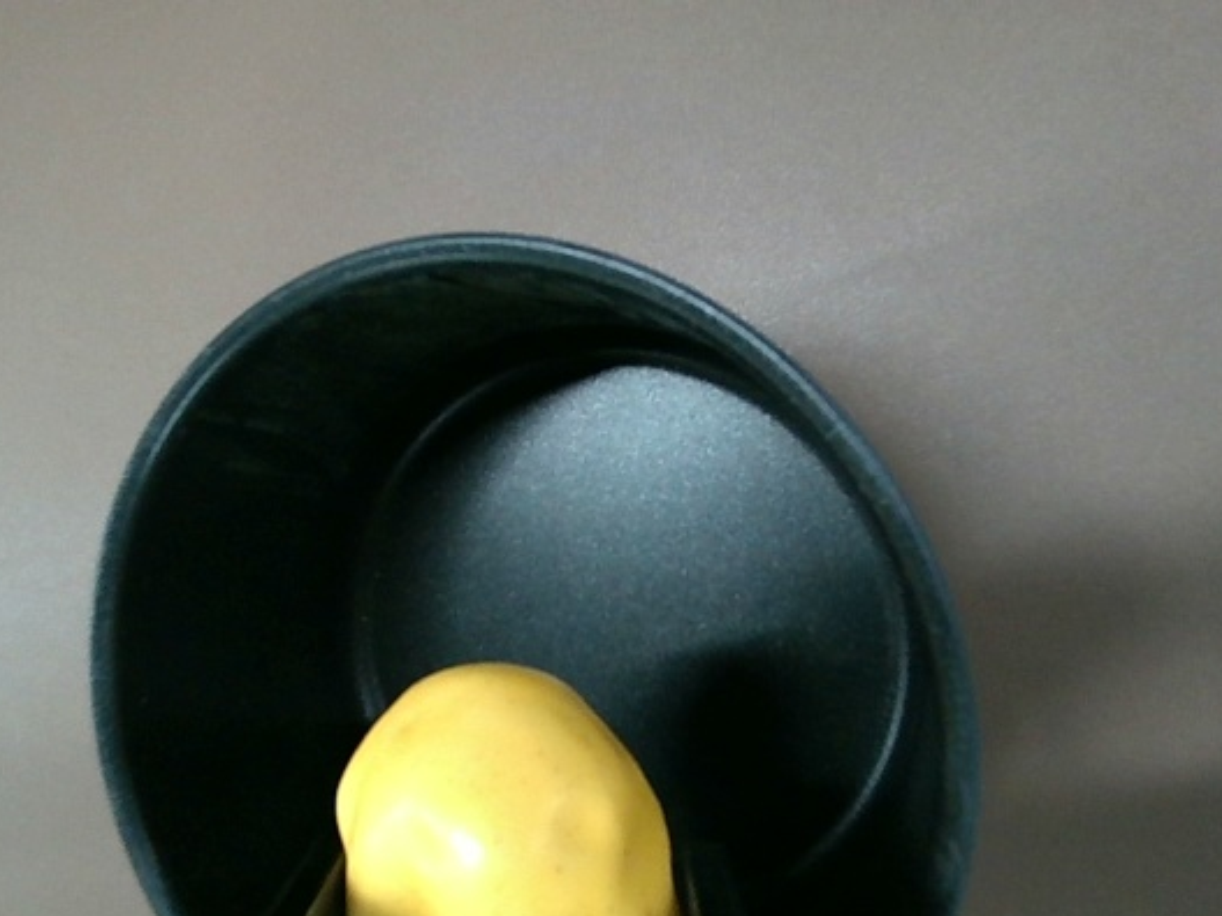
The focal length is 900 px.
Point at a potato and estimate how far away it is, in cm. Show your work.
Position in the image: (499, 893)
Endpoints: (344, 888), (675, 888)
Size in the image = 675 - 344 = 331 px
True size ~ 5.1 cm
Depth = focal length * true size / size in the image = 900 * 5.1 / 331 = 13.9 cm
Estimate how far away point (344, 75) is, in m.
0.249
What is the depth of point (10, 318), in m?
0.304
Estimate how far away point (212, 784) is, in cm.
20.3
